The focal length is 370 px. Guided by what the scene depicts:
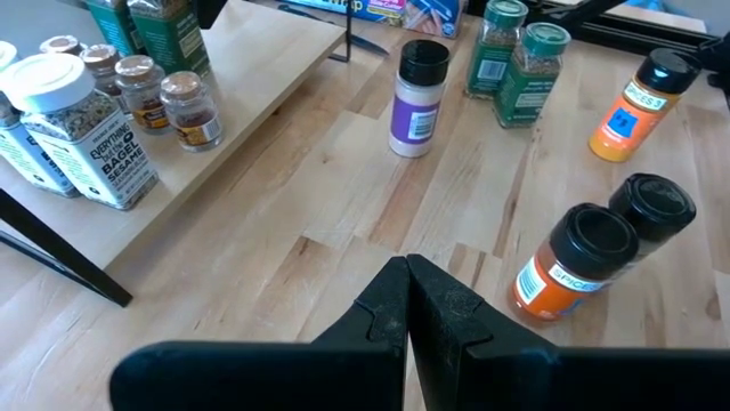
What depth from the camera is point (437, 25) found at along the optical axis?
566 millimetres

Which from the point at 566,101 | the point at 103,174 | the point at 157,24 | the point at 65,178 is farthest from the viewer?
the point at 566,101

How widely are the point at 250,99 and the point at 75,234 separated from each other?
0.20 metres

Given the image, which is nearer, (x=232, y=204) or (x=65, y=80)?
(x=65, y=80)

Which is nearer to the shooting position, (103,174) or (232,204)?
(103,174)

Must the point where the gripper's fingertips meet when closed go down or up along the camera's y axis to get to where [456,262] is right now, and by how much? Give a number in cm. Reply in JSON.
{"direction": "down", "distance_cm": 2.8}

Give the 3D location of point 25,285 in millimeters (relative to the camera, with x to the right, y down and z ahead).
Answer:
(-277, 63, 296)

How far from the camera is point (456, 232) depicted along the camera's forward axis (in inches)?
13.72

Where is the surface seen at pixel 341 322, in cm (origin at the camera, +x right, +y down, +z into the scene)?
(-0.5, 2.1, 6.7)

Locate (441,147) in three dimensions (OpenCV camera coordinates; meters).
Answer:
(0.084, -0.069, 0.418)

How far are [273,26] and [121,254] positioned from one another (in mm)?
348

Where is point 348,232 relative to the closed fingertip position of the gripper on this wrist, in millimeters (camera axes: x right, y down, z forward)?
(-28, 3, 233)

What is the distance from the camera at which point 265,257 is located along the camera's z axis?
0.32 meters

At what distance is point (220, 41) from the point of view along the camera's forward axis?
1.482ft

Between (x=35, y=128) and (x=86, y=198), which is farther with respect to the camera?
(x=86, y=198)

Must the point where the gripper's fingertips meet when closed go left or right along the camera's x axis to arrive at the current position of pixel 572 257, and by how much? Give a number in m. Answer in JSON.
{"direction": "right", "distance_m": 0.115}

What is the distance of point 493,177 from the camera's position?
1.292 feet

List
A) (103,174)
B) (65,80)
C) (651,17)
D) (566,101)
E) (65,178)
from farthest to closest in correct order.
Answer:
(651,17) → (566,101) → (65,178) → (103,174) → (65,80)

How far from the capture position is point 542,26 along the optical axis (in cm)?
37.7

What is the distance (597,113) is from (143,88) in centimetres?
51.5

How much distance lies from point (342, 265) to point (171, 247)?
0.498 ft

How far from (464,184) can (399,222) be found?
0.287 ft

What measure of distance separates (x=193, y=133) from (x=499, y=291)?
0.971ft

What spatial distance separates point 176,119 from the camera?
0.31 meters

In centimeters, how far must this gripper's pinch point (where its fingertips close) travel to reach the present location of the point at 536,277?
19.0

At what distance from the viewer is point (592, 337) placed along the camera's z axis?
0.29 meters

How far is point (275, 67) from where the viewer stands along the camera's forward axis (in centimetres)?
42.2
